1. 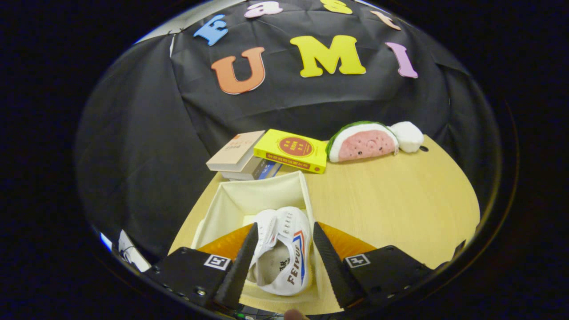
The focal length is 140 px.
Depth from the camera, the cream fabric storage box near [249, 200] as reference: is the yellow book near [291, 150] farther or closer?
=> Farther
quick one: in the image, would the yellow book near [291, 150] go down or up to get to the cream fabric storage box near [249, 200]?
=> Down
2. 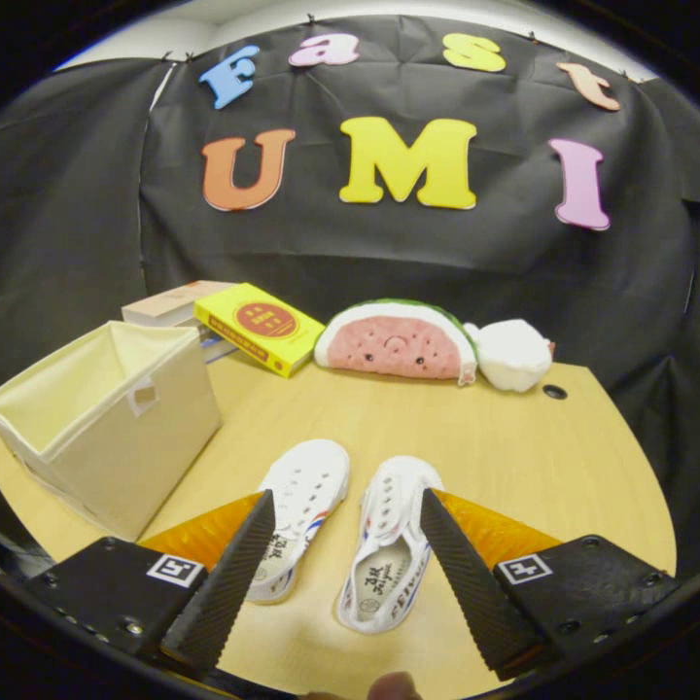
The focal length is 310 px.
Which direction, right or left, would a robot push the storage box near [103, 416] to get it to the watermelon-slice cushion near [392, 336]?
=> Right
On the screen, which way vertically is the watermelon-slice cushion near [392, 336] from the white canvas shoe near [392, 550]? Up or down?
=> Up
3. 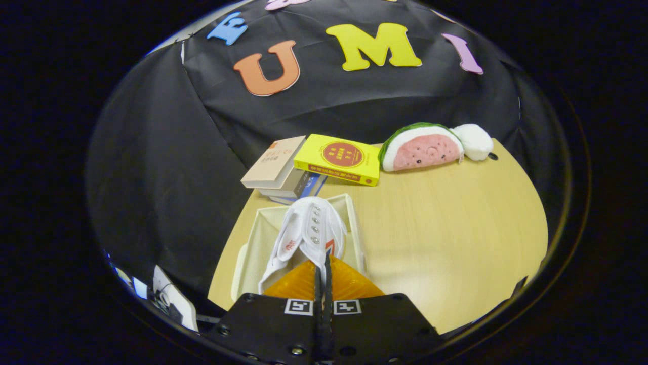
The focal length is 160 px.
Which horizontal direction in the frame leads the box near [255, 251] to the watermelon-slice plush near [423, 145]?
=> Right
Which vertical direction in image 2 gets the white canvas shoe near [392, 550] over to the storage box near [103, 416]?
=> Up
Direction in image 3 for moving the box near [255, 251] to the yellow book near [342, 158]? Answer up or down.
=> Up
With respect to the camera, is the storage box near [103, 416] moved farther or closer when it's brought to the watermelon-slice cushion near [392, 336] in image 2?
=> Farther
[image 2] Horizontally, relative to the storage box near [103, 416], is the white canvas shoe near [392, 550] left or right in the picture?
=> Right
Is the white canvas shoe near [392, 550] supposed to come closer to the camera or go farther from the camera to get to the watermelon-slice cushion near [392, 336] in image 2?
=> Farther
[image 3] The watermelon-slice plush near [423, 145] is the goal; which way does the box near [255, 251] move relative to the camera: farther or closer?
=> Farther
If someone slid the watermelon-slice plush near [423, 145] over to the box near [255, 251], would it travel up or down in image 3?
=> Down
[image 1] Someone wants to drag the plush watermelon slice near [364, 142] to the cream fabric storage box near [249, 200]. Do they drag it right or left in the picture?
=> Left
